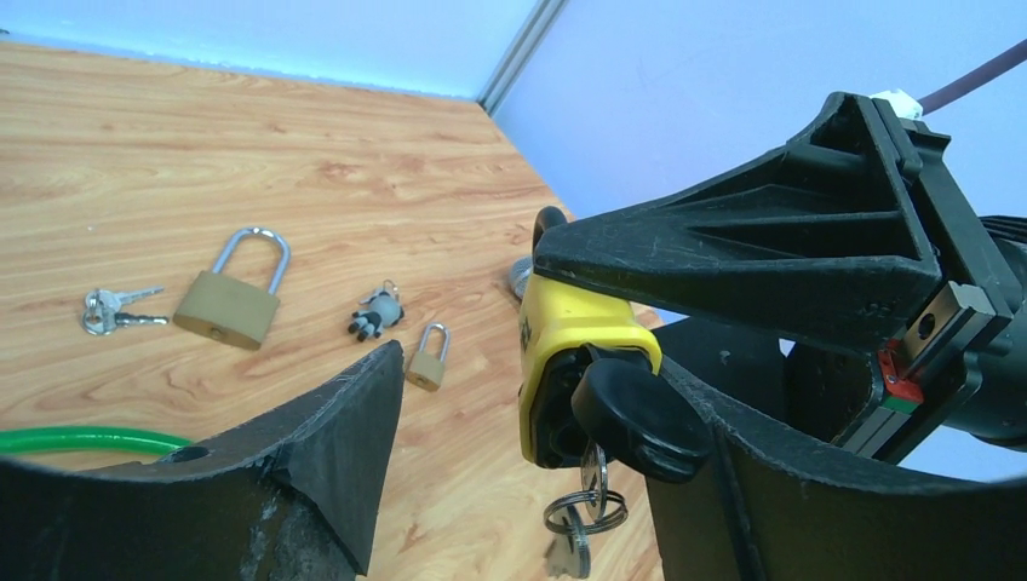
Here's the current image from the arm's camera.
- Tell me if the padlock at x=225, y=309 would slide into a 5 inches opening without touching the sides. (Y/N)
- Y.
- please estimate depth for the grey cartoon charm at x=376, y=317
- 17.3 inches.
